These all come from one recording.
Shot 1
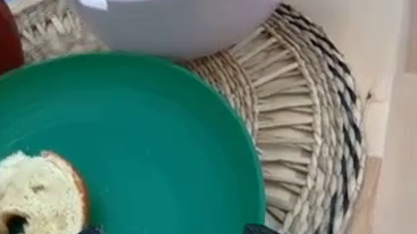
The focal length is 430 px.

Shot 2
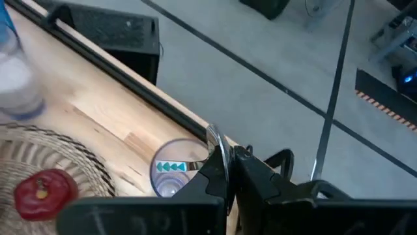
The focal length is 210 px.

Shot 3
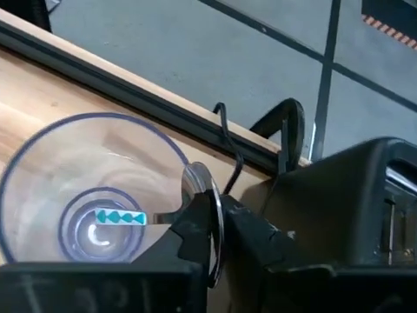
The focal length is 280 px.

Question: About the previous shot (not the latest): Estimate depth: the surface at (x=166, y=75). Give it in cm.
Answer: 162.5 centimeters

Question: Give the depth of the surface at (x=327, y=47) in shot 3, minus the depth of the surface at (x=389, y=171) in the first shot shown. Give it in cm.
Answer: 161.4 centimeters

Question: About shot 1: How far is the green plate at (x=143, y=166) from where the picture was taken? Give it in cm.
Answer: 28.3 centimeters

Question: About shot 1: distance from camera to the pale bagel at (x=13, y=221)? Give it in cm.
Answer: 24.7 centimeters

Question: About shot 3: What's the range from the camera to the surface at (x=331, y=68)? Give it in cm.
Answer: 182.0 centimeters

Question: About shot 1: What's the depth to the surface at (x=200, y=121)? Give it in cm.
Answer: 27.8 centimeters

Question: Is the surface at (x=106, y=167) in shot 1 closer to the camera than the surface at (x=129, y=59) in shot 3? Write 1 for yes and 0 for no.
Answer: 1

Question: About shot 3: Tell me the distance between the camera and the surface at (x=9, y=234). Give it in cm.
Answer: 21.9 centimeters

